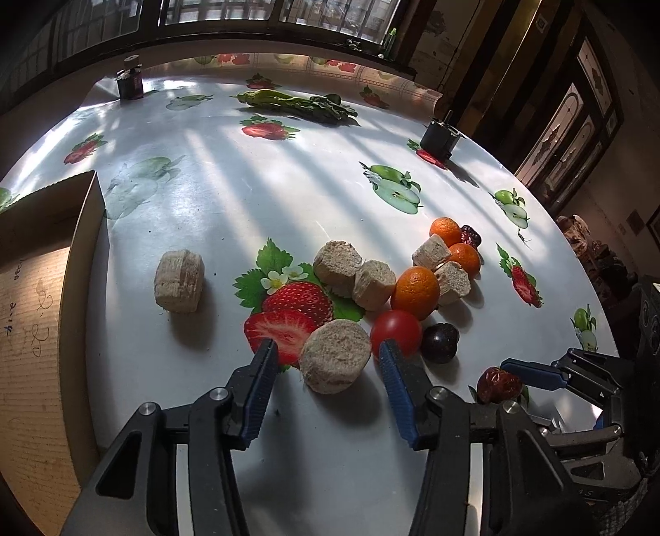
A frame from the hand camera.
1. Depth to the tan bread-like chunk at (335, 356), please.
10.8 centimetres
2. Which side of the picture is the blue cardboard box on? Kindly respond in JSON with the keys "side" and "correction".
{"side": "left", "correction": "The box is brown, not blue."}
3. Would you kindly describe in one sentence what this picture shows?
Black robotic grippers with blue tips reach over a white table printed with fruit designs, on which pale cylindrical chunks, small orange fruits, a round red item and dark fruits are arranged beside an open brown box.
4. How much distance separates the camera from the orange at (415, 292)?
14.2 centimetres
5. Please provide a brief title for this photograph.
Robotic Gripper over Fruit-Patterned Table
